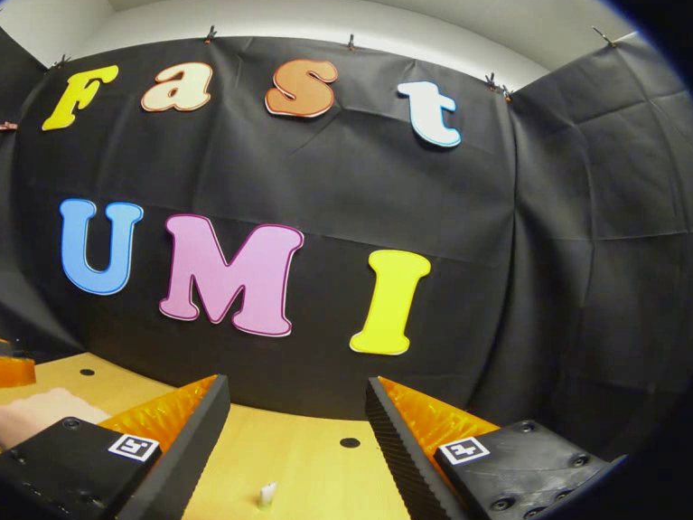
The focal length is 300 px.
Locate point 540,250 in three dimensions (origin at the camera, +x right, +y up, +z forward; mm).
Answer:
(577, 23, 712)

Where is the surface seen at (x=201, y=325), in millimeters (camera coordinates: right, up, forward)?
(-375, -201, 676)

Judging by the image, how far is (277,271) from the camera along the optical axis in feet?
2.264

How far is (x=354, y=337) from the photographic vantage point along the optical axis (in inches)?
28.43

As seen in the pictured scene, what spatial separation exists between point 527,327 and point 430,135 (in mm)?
683

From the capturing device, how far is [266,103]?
681 mm

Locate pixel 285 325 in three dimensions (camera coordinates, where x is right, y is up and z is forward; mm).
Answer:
(-150, -187, 697)

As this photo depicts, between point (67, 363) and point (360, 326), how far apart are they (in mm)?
1020

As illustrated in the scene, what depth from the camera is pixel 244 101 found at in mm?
676

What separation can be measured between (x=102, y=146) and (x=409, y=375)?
1231mm

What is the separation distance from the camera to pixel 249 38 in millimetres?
678

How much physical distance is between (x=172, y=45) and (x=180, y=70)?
199 mm

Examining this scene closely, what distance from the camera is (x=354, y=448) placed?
62.4cm

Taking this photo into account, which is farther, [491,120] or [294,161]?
[491,120]

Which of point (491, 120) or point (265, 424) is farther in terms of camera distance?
point (491, 120)

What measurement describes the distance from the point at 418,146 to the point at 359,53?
43.6 centimetres

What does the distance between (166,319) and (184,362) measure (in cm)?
15.5

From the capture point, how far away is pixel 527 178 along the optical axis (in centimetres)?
76.8

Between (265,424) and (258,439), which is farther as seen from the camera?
(265,424)

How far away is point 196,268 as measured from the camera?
662mm

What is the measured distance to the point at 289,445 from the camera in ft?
1.959
